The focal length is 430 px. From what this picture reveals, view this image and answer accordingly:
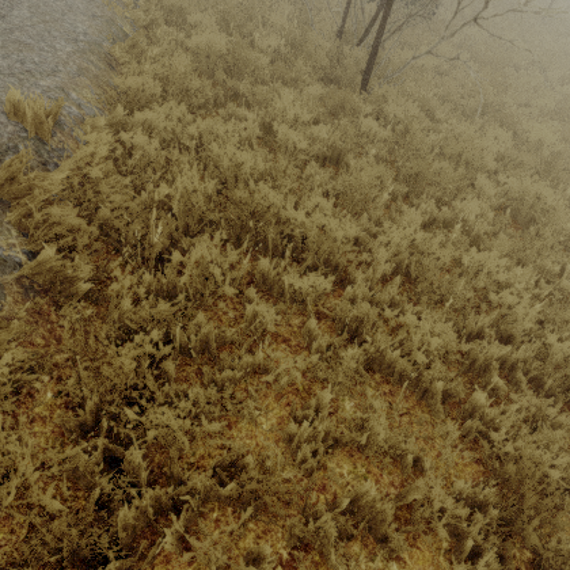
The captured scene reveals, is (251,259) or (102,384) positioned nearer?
(102,384)

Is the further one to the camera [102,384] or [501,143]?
[501,143]

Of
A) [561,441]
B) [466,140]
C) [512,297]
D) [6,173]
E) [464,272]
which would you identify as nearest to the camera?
[561,441]

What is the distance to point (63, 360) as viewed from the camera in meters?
3.32

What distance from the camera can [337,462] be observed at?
125 inches

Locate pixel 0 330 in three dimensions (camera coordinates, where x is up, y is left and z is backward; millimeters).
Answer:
(-291, 1737, -2892)

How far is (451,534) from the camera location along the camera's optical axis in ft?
9.50

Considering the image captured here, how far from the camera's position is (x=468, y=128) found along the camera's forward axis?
6.68 metres

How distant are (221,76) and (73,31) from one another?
6.16 feet

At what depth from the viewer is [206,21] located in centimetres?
780

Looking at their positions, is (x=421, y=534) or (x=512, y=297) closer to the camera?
(x=421, y=534)

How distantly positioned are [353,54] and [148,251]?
627cm

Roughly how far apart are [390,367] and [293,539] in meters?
1.61

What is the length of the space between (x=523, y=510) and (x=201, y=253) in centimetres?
304

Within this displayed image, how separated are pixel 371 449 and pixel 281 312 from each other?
154cm

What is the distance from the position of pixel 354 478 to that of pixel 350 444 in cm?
27

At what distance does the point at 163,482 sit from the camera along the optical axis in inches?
114

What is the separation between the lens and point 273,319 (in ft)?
12.1

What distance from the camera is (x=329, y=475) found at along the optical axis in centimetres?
305

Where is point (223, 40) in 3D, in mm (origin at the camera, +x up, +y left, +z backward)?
(3718, 897, -6959)

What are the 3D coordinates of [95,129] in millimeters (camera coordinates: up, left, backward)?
(1635, 1973, -4953)

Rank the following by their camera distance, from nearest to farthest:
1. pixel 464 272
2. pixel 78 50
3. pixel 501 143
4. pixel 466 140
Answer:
pixel 464 272, pixel 78 50, pixel 466 140, pixel 501 143

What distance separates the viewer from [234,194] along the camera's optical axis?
13.2 ft
